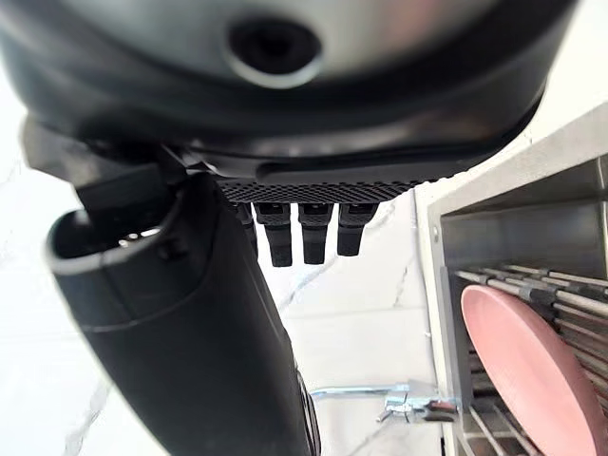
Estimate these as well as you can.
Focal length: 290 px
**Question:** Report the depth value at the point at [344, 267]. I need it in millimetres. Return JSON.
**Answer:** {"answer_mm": 595}

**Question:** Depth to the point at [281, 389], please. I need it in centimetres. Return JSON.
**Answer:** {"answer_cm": 8}

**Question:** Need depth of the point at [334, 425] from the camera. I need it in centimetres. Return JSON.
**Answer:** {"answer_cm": 62}

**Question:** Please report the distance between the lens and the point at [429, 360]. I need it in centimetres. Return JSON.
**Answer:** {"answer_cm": 56}

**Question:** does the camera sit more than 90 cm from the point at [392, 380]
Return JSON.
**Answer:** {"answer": false}

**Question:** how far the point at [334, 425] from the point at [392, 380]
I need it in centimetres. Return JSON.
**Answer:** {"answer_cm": 17}

